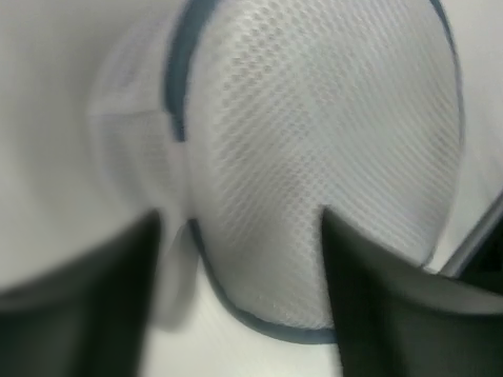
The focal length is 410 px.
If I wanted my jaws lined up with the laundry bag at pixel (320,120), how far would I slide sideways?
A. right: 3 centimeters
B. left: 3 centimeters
A
